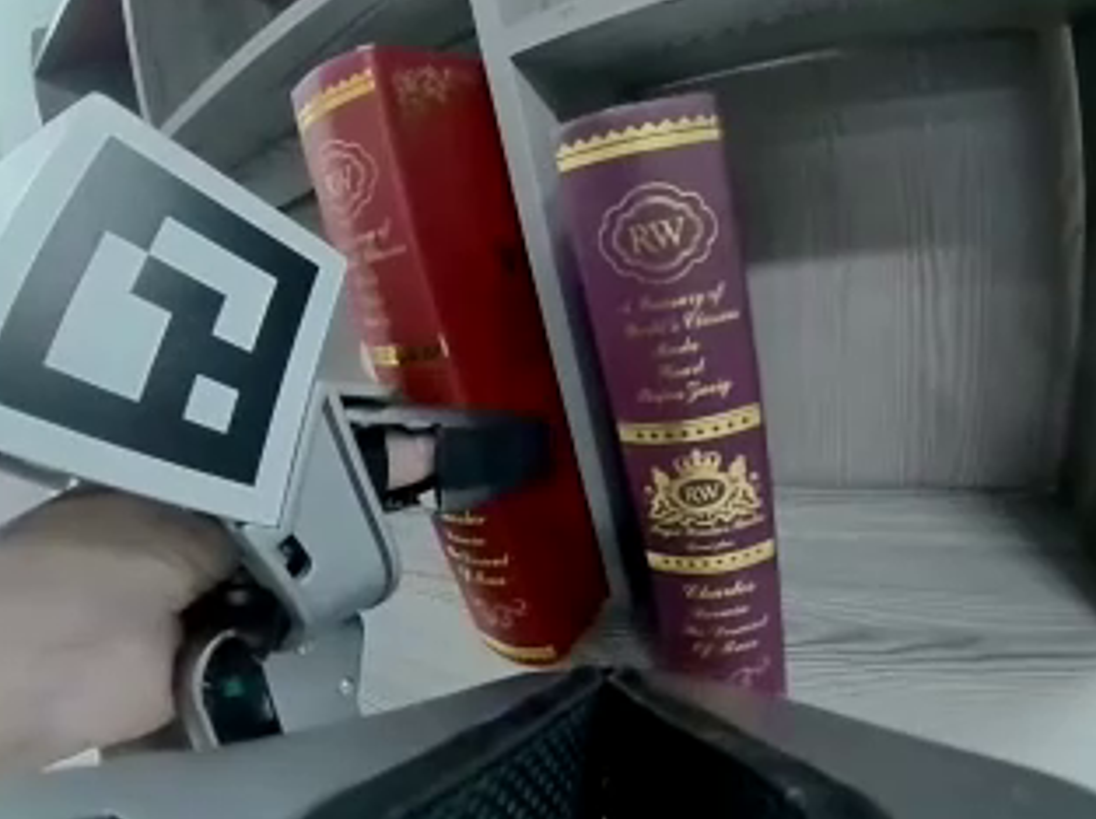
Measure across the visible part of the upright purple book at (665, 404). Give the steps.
Actual size ≈ 4.2 cm
Endpoints: (611, 413), (760, 389)
Size in the image = √((760 − 611)² + (413 − 389)²) = 151 px
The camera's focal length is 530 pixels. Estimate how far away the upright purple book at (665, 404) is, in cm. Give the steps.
Depth = focal length × actual size ÷ size in the image = 530 × 4.2 ÷ 151 = 14.7 cm
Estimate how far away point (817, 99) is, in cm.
25.2
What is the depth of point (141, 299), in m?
0.072
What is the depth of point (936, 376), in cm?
28.5
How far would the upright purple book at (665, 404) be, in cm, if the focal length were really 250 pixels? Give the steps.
Depth = focal length × actual size ÷ size in the image = 250 × 4.2 ÷ 151 = 7.0 cm
